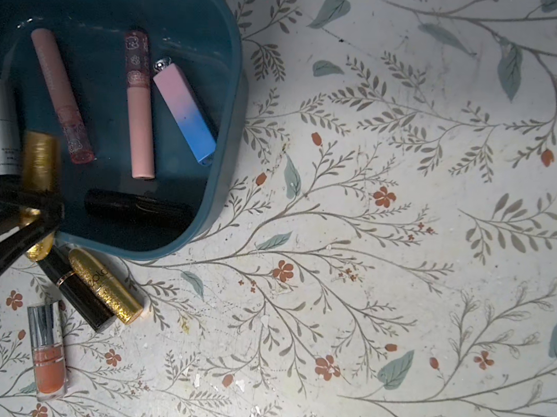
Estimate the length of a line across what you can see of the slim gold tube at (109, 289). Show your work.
True size ≈ 7.3 cm
Edge pixels: (71, 250), (136, 317)
Apparent size = √((136 − 71)² + (317 − 250)²) = 93 px
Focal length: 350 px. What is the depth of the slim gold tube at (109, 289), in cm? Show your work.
Distance from the camera = focal length × true size ÷ apparent size = 350 × 7.3 ÷ 93 = 27.5 cm
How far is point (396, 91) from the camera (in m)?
0.253
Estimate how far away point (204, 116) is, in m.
0.262
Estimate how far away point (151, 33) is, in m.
0.267
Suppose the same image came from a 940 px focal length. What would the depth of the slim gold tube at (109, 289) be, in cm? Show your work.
Distance from the camera = focal length × true size ÷ apparent size = 940 × 7.3 ÷ 93 = 73.8 cm
